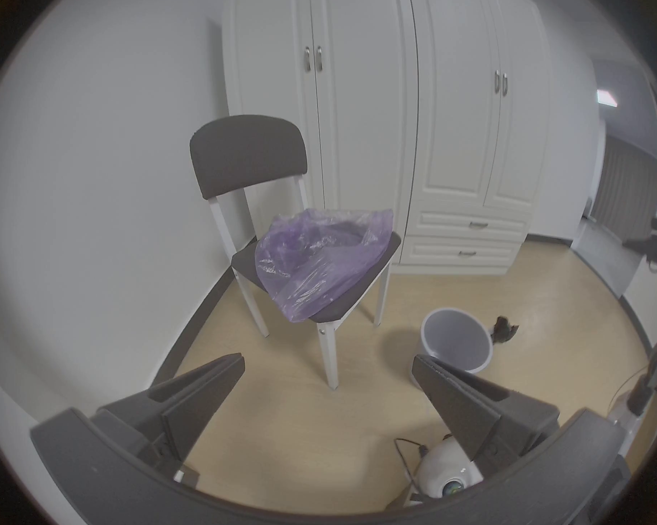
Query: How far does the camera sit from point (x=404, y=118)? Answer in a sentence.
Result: It's roughly 23.6 inches from the lens.
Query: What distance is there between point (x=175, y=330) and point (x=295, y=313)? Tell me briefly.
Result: 29.8 inches
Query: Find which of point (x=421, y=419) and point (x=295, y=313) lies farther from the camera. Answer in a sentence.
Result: It's point (x=421, y=419).
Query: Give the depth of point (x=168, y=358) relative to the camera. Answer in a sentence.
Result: It's about 22.0 inches away.
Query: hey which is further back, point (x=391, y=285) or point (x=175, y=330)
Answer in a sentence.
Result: Point (x=391, y=285) is further away.
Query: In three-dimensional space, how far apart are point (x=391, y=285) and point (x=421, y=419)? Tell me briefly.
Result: About 26.1 inches, straight-line.
